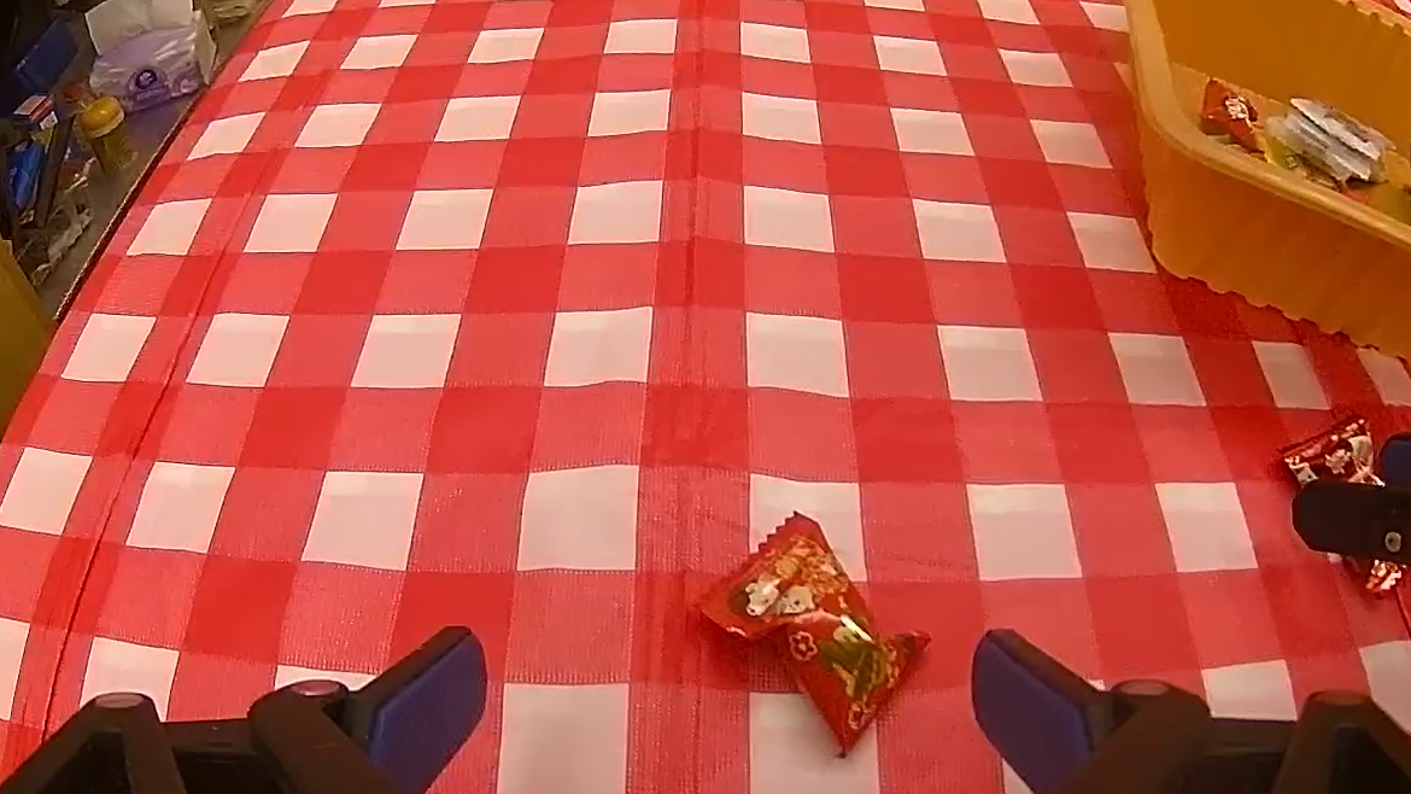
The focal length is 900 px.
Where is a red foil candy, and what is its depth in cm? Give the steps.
Location: (790, 593)
Endpoints: (750, 558), (888, 697)
Apparent size = √((888 - 750)² + (697 - 558)²) = 196 px
True size ≈ 4.3 cm
Depth = focal length · true size / apparent size = 900 · 4.3 / 196 = 19.7 cm
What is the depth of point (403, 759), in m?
0.10
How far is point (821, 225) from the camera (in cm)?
28.0
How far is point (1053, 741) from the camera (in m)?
0.11
